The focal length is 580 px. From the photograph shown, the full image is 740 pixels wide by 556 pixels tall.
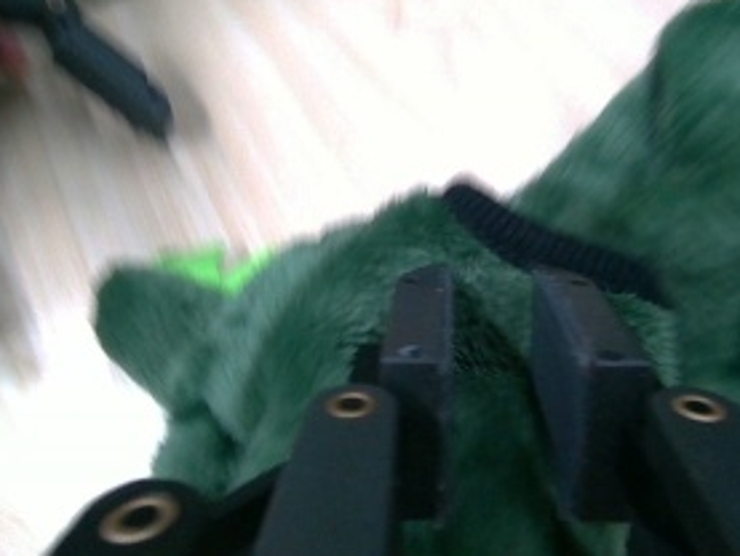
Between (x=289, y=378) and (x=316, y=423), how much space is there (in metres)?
0.033

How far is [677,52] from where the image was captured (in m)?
0.129

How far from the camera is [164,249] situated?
185 millimetres

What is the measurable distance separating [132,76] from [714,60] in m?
0.171

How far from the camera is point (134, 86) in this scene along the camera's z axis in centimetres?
19.6

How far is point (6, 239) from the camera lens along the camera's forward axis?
0.199m

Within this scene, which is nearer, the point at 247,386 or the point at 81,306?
the point at 247,386

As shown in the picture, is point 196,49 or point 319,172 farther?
point 196,49

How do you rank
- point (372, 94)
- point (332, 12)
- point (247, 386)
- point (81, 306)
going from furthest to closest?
1. point (332, 12)
2. point (372, 94)
3. point (81, 306)
4. point (247, 386)

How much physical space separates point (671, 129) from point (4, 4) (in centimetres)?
19.0

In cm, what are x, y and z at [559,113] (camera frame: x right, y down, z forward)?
(6.2, -5.4, 18.3)

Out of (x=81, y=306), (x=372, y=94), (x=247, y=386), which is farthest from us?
(x=372, y=94)

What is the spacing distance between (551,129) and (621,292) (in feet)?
0.355

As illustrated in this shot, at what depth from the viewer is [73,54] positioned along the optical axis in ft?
0.626

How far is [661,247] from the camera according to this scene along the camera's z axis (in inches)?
3.63

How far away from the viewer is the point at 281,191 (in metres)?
0.188

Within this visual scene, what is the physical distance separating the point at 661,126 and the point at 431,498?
0.102 meters

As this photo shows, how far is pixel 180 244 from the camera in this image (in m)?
0.185

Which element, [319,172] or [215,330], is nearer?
[215,330]

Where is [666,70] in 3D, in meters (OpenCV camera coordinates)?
(0.071, -0.049, 0.131)

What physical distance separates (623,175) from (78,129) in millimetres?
189

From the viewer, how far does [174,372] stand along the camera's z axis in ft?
0.427

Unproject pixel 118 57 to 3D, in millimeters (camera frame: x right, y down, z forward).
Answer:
(-80, -71, 195)
